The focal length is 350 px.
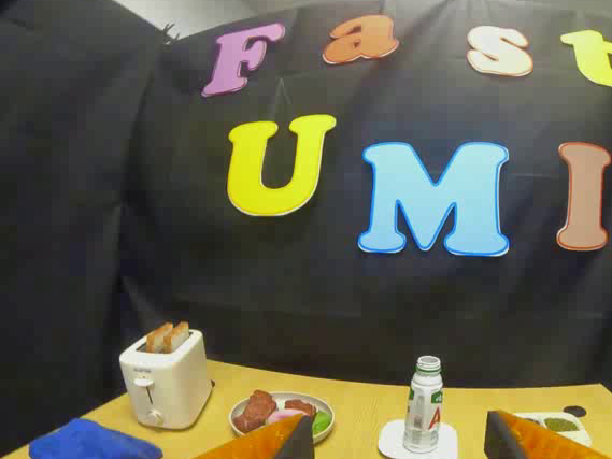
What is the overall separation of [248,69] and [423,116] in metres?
0.590

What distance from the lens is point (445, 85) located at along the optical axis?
0.802 m

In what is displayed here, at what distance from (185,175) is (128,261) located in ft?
1.331

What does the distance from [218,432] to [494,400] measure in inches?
24.66

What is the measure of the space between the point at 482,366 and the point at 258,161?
0.859 metres

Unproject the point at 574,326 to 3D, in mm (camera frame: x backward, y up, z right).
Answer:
(-641, -256, 643)

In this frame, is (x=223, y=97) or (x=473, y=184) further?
(x=223, y=97)

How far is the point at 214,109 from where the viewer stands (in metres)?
1.053

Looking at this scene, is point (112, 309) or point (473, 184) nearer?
point (473, 184)

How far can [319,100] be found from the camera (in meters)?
0.924

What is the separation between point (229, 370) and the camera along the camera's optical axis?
3.026ft

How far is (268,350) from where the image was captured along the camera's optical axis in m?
0.935

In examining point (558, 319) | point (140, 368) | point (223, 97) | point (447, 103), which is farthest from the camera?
point (223, 97)

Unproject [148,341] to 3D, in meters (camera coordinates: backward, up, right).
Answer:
(-0.632, -0.234, -0.332)

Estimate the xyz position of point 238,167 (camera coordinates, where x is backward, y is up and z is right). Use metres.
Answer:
(-0.996, 0.206, -0.201)

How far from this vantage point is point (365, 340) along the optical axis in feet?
2.744

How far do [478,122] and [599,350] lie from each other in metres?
0.750

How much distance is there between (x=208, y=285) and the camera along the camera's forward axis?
1014 millimetres

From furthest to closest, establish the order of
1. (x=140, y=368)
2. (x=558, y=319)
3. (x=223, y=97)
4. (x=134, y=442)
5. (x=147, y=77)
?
(x=147, y=77) → (x=223, y=97) → (x=558, y=319) → (x=140, y=368) → (x=134, y=442)

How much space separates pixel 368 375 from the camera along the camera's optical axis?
82.9cm

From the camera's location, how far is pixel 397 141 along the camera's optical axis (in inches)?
32.95

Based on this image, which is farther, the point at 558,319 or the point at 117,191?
the point at 117,191

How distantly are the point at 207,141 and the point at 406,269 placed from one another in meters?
0.740
